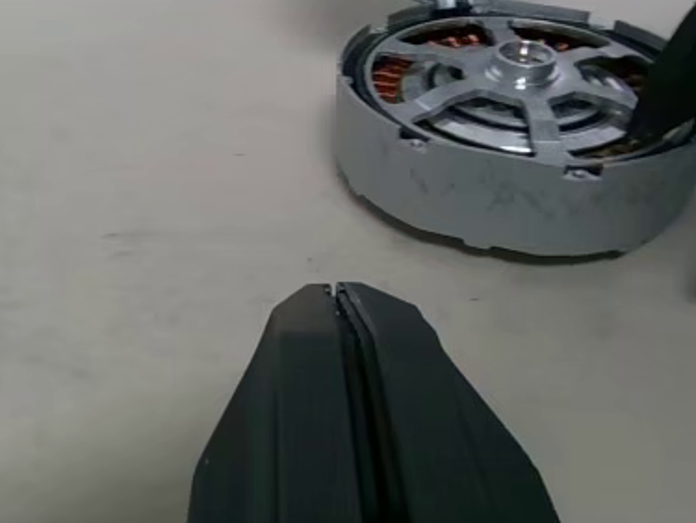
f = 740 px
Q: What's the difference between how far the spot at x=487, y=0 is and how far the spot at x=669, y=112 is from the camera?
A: 5.8 centimetres
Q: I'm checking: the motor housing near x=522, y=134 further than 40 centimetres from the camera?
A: No
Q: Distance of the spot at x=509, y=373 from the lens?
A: 14.5 centimetres
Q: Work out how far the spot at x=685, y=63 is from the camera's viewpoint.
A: 15.6 centimetres
